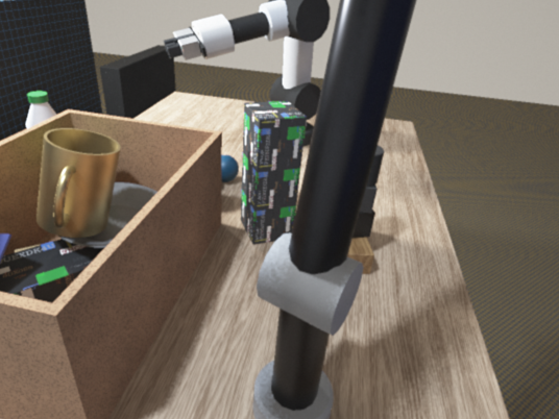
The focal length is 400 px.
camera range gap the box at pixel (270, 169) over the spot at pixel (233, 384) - 6 in
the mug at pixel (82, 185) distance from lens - 18 in
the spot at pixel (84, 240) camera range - 19 in
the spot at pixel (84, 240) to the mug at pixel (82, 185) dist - 3 in
